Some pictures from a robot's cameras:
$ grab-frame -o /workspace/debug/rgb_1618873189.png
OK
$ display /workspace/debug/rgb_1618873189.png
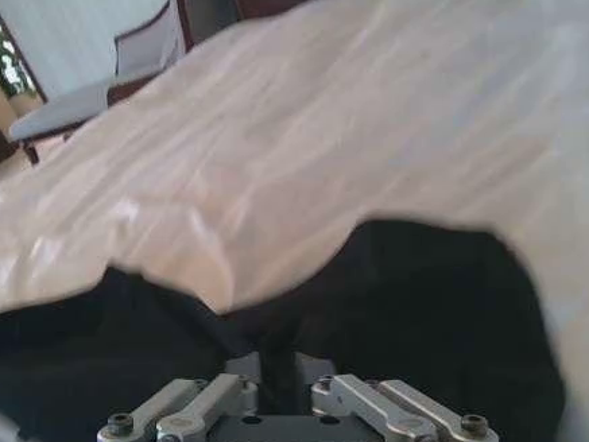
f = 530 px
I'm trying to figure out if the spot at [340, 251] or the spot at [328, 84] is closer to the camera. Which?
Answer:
spot at [340, 251]
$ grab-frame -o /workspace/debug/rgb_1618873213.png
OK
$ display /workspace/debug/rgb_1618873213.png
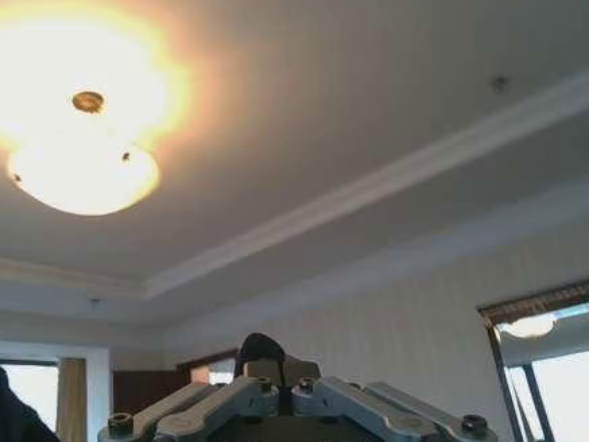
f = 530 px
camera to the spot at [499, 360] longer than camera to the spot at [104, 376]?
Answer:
no
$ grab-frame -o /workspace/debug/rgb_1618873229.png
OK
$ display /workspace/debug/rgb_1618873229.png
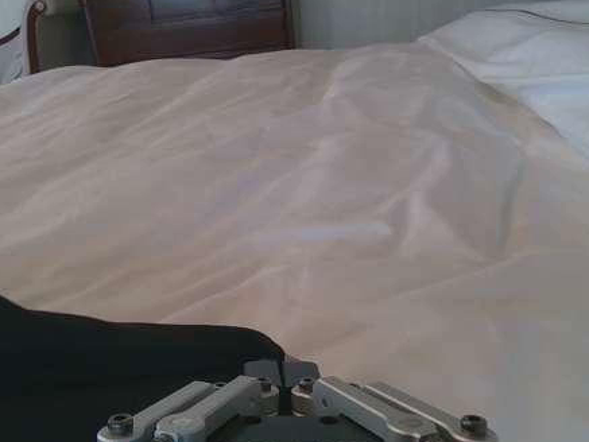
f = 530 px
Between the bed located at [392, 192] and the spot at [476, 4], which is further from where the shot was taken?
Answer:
spot at [476, 4]
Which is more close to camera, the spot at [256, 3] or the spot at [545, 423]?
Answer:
spot at [545, 423]
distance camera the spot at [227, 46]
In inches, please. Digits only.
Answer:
111.5
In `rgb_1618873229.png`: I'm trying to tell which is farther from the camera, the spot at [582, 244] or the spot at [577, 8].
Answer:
spot at [577, 8]
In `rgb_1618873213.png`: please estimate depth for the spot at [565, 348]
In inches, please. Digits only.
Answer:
115.4
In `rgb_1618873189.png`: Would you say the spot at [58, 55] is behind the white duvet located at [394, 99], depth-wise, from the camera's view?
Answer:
yes
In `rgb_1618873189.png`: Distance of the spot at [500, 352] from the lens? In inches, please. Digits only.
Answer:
10.2
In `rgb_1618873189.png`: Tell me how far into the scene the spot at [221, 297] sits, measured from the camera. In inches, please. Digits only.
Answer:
14.8
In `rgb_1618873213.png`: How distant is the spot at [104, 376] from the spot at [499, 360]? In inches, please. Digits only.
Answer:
117.3
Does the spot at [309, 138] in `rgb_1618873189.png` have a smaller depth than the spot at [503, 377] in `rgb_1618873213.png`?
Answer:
yes
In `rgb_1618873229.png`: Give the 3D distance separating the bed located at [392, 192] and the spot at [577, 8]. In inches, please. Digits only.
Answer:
20.7
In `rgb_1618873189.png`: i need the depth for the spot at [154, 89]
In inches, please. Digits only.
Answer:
47.9
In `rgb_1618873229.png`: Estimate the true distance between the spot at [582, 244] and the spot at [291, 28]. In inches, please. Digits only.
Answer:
103.5
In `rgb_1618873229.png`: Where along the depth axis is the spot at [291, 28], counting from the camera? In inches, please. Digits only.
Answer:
109.7
